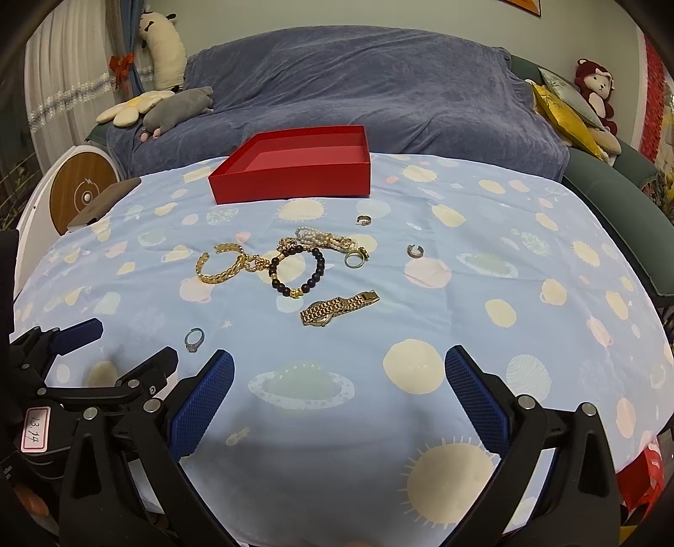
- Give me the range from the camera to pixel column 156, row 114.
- 88.1 cm
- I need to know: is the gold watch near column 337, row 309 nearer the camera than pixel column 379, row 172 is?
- yes
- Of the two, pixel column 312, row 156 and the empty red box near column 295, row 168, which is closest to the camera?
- the empty red box near column 295, row 168
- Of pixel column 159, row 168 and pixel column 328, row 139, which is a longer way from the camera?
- pixel column 159, row 168
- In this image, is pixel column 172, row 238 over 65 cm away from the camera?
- no
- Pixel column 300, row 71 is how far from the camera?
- 101.7 cm
